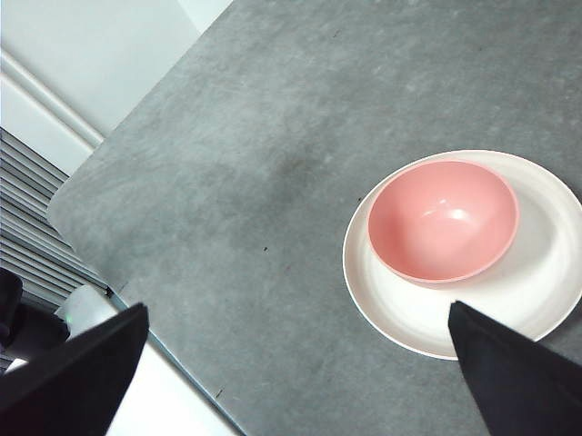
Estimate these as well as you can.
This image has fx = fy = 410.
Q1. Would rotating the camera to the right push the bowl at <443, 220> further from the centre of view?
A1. No.

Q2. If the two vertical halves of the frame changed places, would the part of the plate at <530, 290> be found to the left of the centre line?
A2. Yes.

